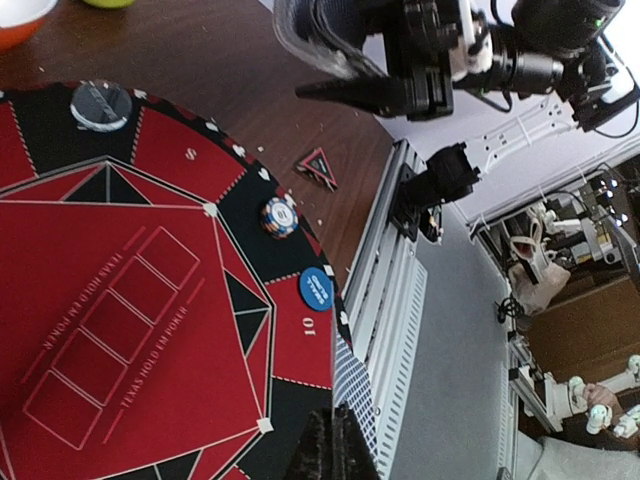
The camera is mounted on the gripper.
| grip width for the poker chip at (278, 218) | 0.038 m. |
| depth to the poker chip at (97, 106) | 0.242 m. |
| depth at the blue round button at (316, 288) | 0.360 m. |
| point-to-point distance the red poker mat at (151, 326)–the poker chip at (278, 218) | 0.172 m. |
